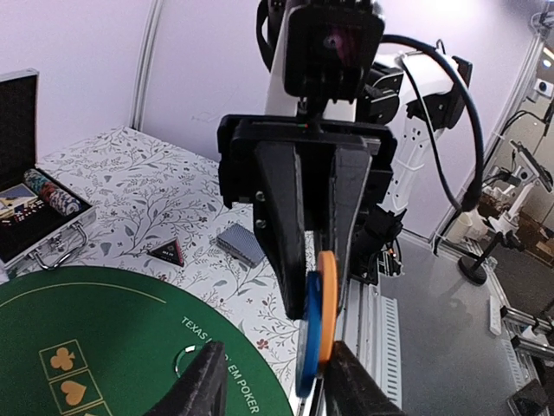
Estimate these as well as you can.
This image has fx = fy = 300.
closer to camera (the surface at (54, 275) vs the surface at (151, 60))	surface at (54, 275)
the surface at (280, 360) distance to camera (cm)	37.3
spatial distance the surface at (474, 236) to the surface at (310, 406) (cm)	95.2
